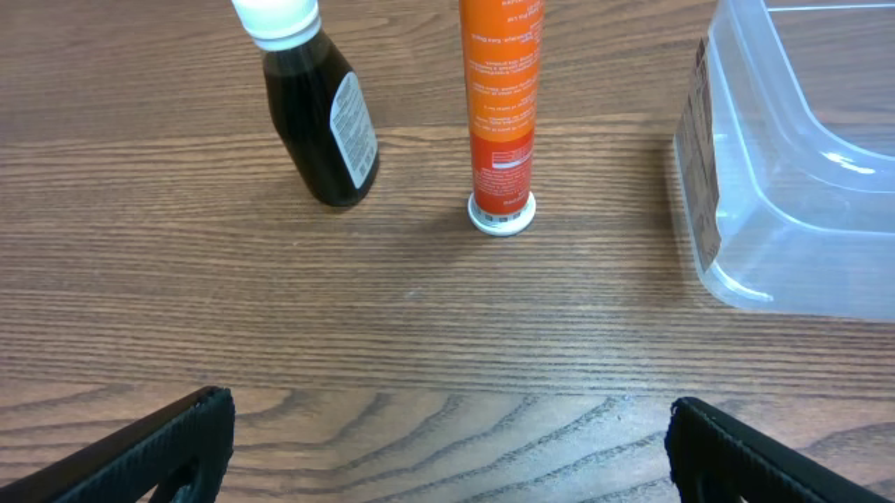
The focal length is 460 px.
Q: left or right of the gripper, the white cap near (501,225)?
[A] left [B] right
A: [B]
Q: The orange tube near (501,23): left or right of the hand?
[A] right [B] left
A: [A]
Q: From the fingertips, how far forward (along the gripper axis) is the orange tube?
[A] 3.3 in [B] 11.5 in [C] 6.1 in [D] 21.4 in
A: [A]
